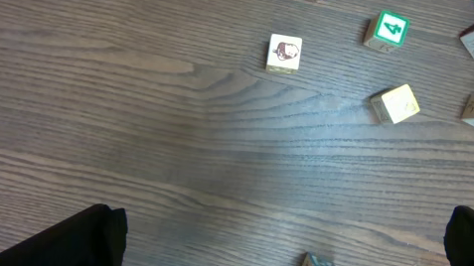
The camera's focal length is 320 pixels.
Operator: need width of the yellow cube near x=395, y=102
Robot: 4.1 centimeters
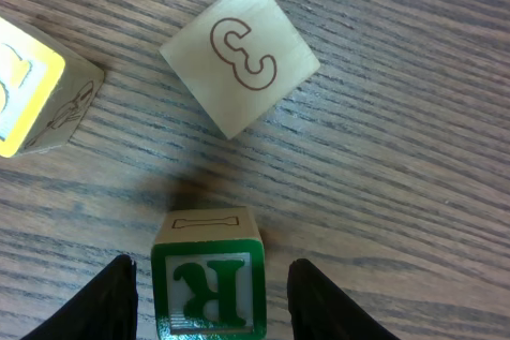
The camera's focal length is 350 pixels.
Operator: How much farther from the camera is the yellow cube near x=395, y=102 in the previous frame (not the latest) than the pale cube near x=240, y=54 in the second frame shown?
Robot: 22.5 centimeters
